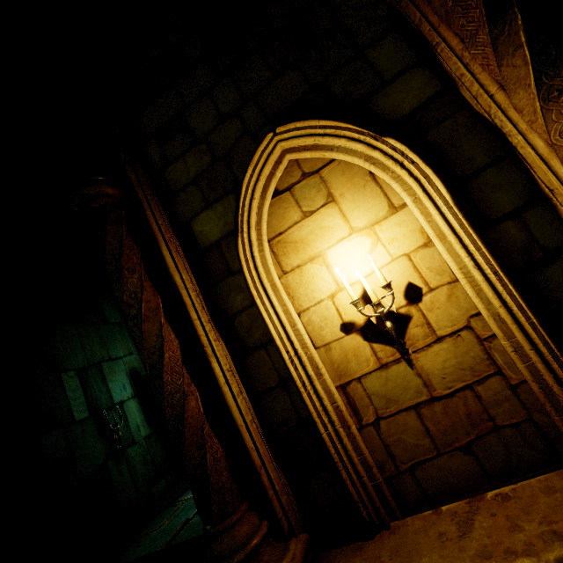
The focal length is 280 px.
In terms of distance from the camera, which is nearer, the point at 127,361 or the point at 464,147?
the point at 464,147

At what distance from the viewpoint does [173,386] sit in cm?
289

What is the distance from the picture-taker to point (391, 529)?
8.29ft

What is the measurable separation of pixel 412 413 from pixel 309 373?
105cm

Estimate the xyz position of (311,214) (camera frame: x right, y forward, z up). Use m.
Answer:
(0.34, 3.17, 0.76)

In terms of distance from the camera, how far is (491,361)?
2.56 m

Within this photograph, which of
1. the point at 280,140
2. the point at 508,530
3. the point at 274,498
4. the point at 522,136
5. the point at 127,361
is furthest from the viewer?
the point at 127,361

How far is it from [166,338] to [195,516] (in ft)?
15.0

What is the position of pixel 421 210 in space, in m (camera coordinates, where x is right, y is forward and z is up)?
(1.37, 2.74, 0.69)

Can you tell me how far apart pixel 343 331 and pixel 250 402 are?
4.11 ft

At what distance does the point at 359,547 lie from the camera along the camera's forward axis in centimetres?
251

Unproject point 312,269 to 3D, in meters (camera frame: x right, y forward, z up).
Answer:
(0.35, 3.13, 0.13)

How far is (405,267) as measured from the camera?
2832 millimetres

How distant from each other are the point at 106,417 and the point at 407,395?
21.7 feet

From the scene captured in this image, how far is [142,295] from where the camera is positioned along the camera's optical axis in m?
3.12

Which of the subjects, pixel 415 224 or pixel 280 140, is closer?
pixel 415 224

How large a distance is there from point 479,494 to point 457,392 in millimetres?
886

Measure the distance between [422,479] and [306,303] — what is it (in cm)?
200

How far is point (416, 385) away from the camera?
274 centimetres

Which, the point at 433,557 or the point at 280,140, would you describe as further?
the point at 280,140

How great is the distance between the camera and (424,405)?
2.71 m

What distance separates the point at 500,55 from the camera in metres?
2.20

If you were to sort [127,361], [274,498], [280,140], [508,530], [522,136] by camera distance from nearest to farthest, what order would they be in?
[508,530] < [522,136] < [274,498] < [280,140] < [127,361]
